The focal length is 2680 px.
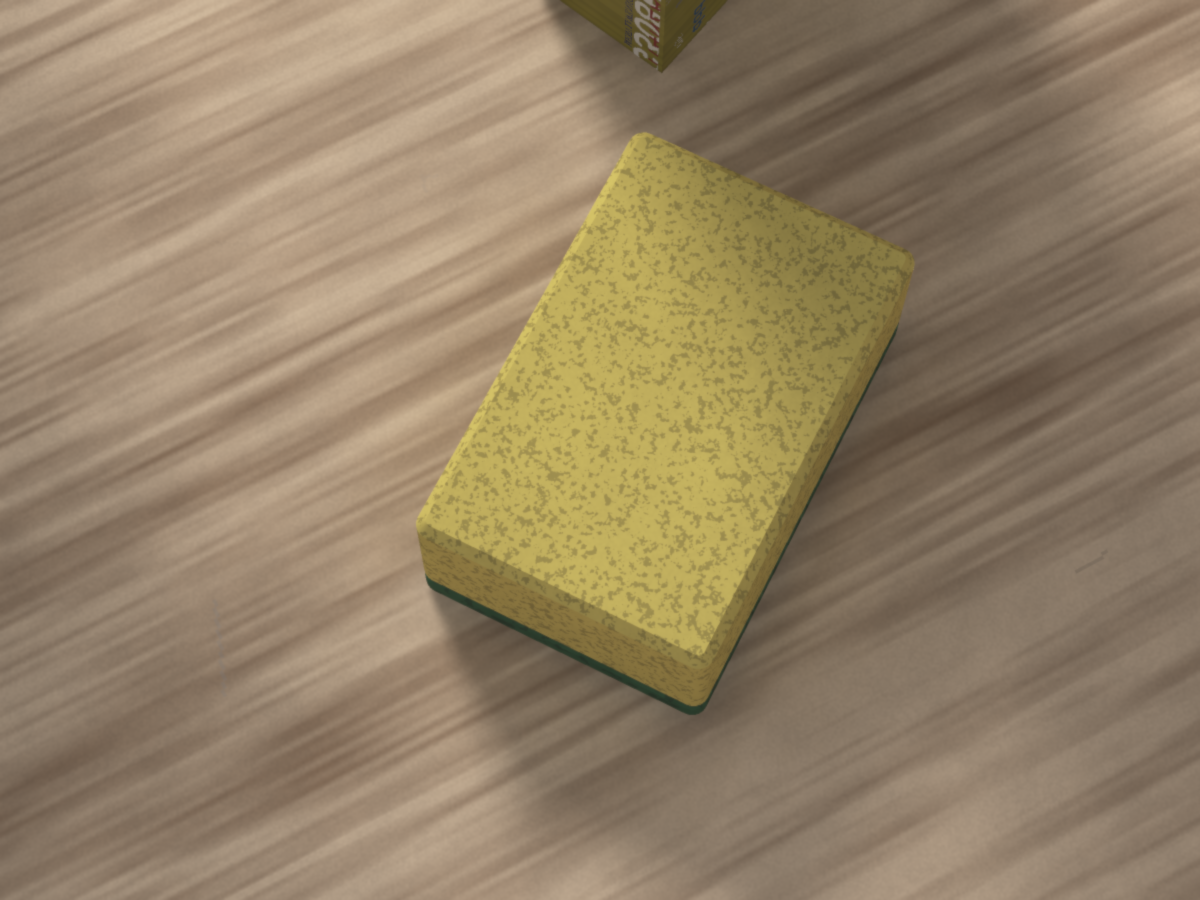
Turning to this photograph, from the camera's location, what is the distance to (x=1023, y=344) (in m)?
0.56

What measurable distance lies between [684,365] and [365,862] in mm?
116

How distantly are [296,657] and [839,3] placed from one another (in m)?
0.19

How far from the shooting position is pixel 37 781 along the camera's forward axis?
0.53 m

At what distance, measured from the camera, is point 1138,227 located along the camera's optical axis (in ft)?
1.88

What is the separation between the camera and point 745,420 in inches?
20.41

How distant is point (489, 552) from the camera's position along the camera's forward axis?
20.03 inches

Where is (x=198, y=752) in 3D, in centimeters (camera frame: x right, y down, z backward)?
(-8.0, 6.0, -53.2)

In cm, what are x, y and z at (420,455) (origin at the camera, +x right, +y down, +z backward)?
(-3.7, 0.1, -55.4)

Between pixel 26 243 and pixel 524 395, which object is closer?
pixel 524 395

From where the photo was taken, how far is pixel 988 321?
0.57m

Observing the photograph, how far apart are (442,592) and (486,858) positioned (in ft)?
0.18

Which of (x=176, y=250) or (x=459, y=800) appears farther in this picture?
(x=176, y=250)

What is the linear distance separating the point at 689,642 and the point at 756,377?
5.6 centimetres

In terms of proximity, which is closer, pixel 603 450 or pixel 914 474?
pixel 603 450

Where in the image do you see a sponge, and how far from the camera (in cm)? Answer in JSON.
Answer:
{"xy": [664, 421], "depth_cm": 51.8}

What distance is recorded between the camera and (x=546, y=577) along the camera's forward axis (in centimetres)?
50.7

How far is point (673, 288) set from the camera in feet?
1.73
